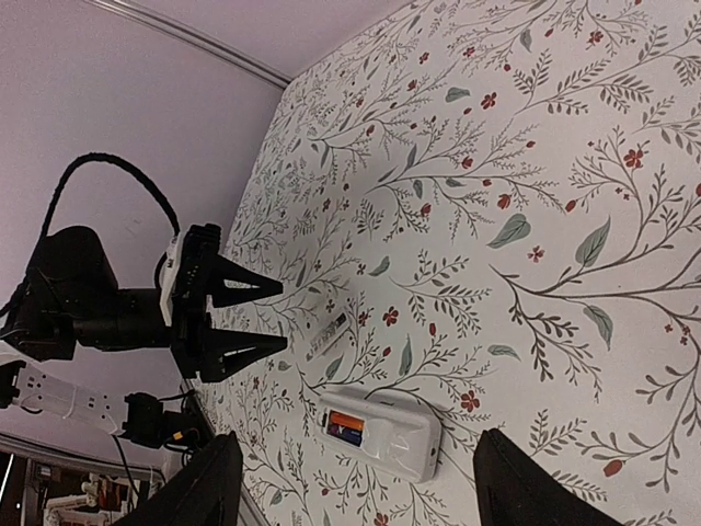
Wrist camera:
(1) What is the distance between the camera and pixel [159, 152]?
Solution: 71.7 centimetres
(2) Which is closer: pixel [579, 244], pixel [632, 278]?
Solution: pixel [632, 278]
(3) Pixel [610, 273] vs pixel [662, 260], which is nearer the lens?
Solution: pixel [662, 260]
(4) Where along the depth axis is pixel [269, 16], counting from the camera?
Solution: 61.3 centimetres
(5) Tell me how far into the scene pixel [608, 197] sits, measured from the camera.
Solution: 18.2 centimetres
